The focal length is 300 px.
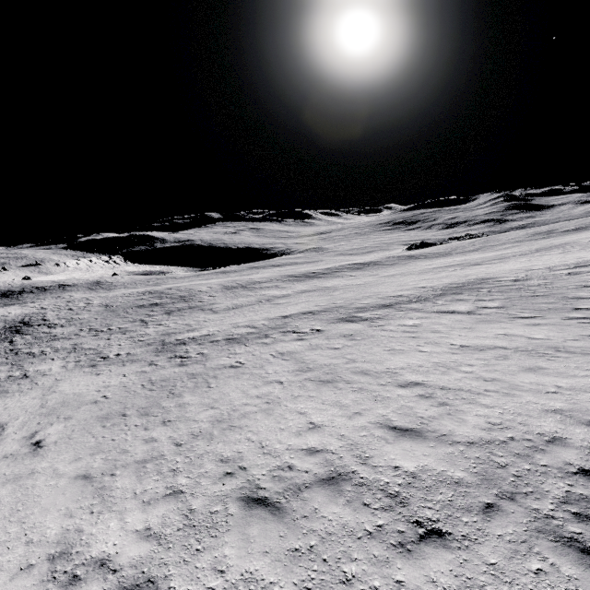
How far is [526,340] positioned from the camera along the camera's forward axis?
40.7 feet

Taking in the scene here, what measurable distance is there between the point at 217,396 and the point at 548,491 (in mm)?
10537

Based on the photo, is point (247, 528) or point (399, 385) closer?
point (247, 528)

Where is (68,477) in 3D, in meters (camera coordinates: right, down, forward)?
(-6.74, 5.45, 8.78)

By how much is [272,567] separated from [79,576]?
12.3 feet

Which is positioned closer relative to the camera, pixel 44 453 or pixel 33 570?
pixel 33 570

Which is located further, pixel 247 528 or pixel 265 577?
pixel 247 528

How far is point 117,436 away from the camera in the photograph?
10.7 metres

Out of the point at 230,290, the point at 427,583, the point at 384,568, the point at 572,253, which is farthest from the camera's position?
the point at 230,290

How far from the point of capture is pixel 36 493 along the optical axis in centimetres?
833

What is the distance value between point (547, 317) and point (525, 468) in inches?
453

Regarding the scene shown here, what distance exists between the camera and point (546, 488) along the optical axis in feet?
18.9

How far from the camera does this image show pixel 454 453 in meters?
6.98

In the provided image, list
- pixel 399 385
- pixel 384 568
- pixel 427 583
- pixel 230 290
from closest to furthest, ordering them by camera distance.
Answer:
1. pixel 427 583
2. pixel 384 568
3. pixel 399 385
4. pixel 230 290

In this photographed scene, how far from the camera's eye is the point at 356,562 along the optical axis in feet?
16.3

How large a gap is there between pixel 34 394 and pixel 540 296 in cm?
3149

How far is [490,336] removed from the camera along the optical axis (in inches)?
532

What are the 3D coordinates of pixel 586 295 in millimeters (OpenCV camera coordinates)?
(16412, 26, 16594)

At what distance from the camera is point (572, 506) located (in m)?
5.32

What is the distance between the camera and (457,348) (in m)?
12.8

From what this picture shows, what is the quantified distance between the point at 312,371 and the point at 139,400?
8.13m

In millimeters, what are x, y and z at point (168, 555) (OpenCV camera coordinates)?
(-2437, 5007, 5672)

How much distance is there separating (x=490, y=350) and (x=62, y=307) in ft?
177
